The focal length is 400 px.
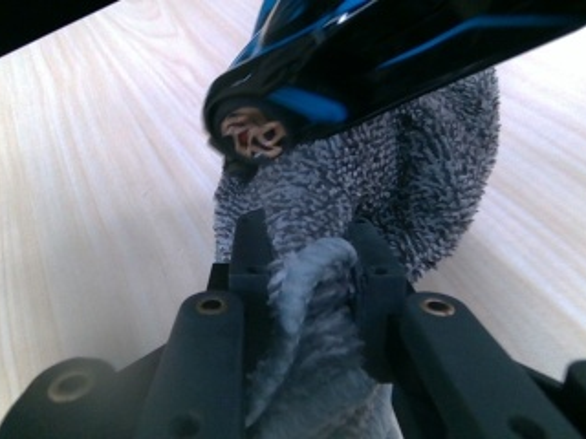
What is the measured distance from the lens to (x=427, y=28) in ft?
0.24

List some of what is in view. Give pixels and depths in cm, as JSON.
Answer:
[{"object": "cloth", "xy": [427, 172], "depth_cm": 10.6}, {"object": "car", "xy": [389, 55], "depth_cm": 7.8}]

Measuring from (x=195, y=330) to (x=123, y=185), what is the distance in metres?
0.19

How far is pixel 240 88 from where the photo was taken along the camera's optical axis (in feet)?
0.30

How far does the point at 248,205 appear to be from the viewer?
0.10 m

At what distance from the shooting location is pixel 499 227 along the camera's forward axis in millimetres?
181

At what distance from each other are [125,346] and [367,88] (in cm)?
15.4

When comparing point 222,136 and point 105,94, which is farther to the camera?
point 105,94

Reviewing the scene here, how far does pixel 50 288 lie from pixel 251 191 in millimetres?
160

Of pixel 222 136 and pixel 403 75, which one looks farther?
pixel 222 136

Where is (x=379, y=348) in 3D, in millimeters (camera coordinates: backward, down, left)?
(-81, 26, -17)

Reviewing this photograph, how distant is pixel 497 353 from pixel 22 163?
0.30 metres

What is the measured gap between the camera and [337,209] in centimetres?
9.1

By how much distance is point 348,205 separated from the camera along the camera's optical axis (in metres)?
0.09

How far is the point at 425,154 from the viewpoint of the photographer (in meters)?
0.10

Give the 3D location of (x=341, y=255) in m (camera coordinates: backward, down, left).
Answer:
(-0.082, 0.007, -0.010)

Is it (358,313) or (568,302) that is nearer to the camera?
(358,313)

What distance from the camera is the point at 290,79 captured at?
0.09 m
